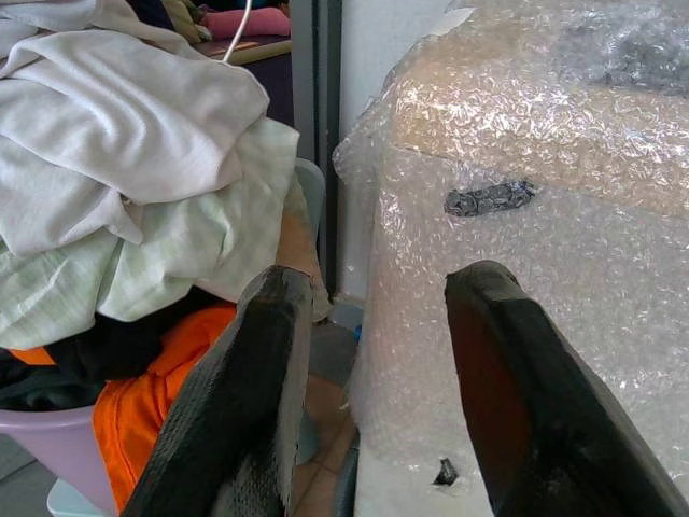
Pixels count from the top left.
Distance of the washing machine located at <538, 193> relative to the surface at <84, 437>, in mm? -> About 392mm
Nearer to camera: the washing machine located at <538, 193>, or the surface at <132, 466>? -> The washing machine located at <538, 193>
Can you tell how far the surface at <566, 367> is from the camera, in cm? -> About 6.5cm
